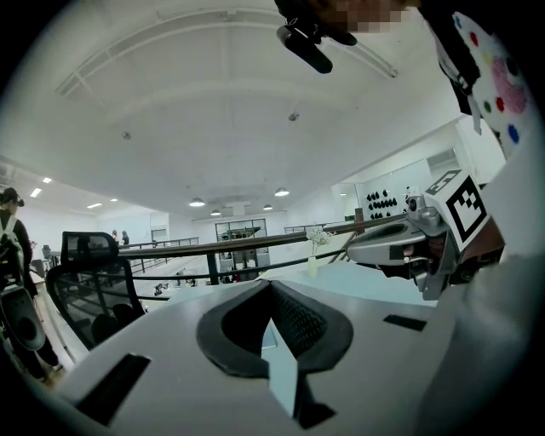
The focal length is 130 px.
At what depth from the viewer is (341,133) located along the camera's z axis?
8.854 feet

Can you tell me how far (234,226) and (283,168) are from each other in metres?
3.666

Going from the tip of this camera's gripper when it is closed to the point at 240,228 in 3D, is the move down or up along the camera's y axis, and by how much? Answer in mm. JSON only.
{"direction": "down", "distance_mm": 435}

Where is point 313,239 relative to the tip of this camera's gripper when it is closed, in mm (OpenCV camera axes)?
(230, 66, 591)

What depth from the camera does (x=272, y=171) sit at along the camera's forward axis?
432.3 centimetres

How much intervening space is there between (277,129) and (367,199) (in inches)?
162.68

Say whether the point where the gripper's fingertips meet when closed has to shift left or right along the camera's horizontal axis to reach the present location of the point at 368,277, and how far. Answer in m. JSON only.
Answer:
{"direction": "right", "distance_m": 0.517}

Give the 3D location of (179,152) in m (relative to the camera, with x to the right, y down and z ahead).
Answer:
(-2.400, -1.716, 2.695)

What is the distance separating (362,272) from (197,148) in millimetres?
3899

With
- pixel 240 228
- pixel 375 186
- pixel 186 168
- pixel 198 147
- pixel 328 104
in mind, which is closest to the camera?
pixel 328 104

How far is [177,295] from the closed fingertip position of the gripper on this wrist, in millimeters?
805

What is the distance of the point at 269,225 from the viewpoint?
20.923 feet

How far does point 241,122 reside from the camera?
240.4cm

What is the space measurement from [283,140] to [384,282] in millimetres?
3495

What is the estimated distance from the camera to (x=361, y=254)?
0.143 meters

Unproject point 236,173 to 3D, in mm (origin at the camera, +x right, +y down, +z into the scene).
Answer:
(-1217, -1568, 4191)

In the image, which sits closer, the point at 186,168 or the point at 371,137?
the point at 371,137

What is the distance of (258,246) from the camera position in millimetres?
915

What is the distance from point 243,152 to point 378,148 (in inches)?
130.74

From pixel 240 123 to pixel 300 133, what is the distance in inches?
57.23

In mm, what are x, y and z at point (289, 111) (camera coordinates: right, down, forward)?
(369, -2269, 2247)

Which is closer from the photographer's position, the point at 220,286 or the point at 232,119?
the point at 220,286

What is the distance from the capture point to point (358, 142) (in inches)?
96.34

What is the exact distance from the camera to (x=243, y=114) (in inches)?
87.60

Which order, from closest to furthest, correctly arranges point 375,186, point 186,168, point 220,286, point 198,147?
point 220,286 < point 198,147 < point 186,168 < point 375,186

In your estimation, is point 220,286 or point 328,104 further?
point 328,104

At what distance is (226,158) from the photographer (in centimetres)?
344.7
